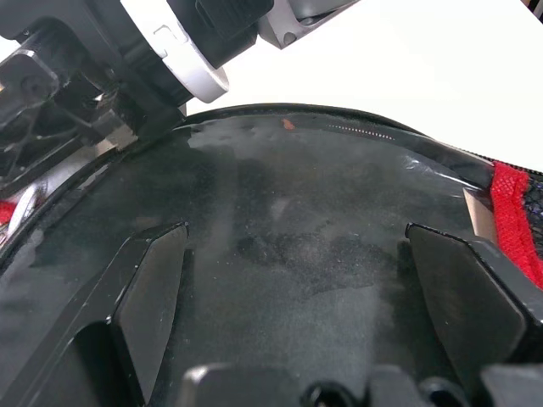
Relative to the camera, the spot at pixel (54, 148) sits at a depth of 111mm.
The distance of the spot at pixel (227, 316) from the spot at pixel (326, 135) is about 84mm.
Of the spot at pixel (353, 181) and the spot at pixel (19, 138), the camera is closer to the spot at pixel (19, 138).
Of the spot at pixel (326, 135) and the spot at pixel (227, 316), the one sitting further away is the spot at pixel (326, 135).
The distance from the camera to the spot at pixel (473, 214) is 115mm.
